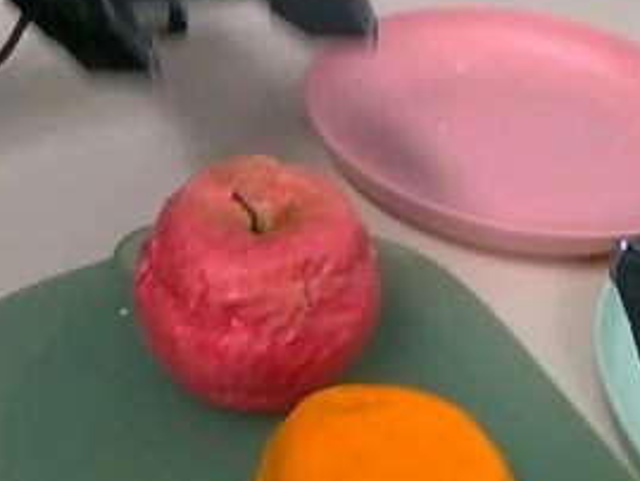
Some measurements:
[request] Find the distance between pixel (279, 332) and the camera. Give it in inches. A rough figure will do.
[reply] 11 in
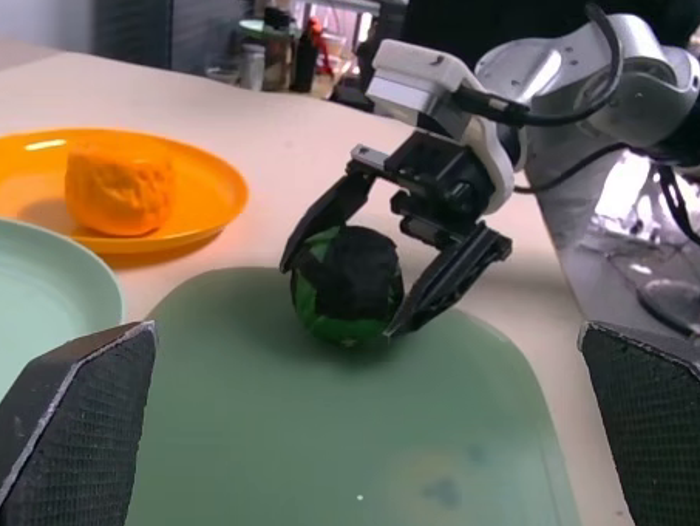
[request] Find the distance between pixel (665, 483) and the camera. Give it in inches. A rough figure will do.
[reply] 3 in
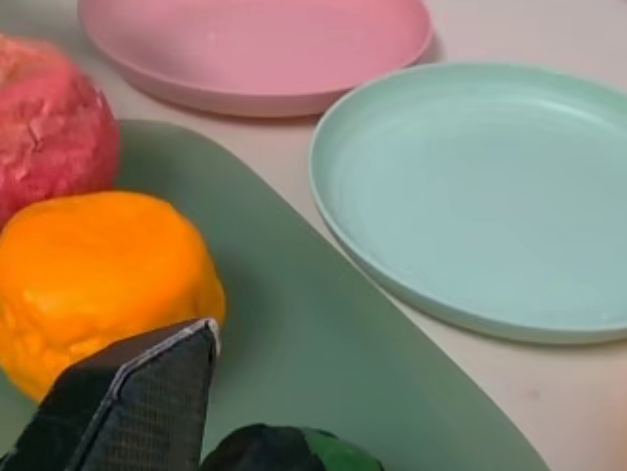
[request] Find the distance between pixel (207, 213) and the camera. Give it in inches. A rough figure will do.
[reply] 13 in
